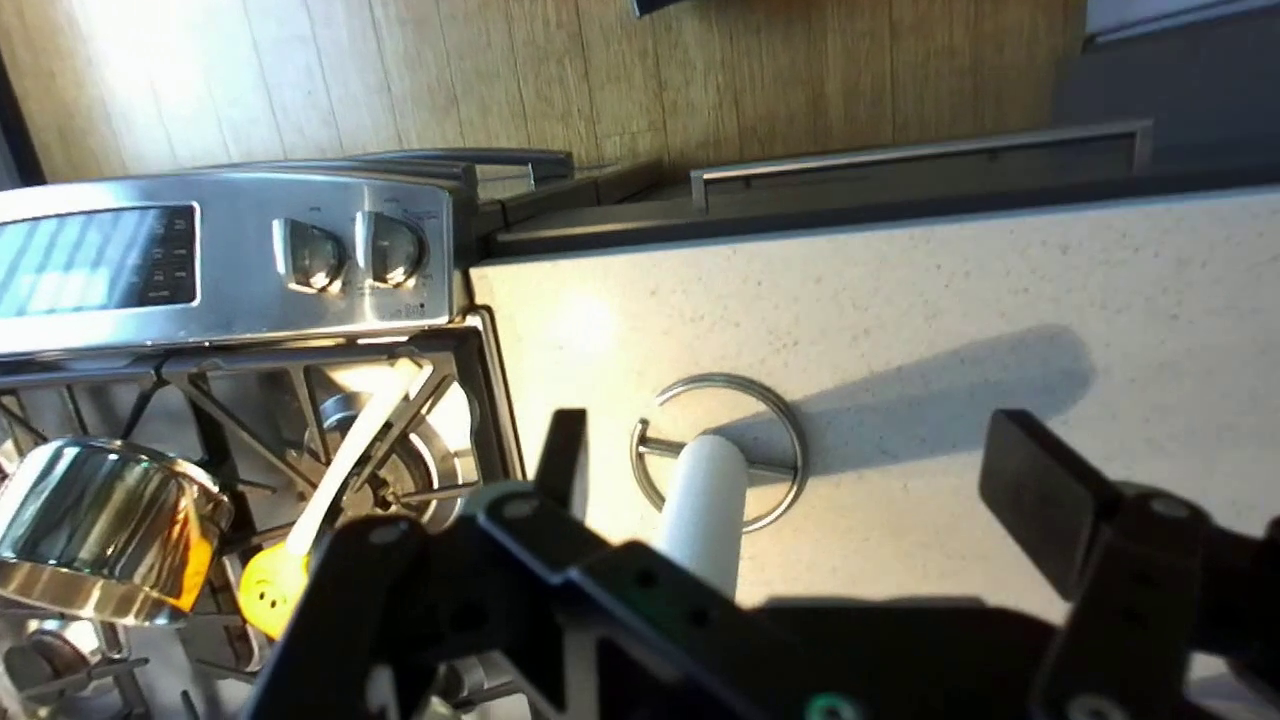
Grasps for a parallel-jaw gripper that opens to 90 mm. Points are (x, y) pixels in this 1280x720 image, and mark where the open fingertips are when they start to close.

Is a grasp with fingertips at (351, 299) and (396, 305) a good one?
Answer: No

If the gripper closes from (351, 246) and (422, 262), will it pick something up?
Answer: Yes

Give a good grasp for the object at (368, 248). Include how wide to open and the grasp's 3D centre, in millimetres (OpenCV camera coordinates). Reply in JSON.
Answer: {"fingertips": [[384, 206], [390, 294]], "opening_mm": 67, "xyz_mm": [-197, -85, 561]}

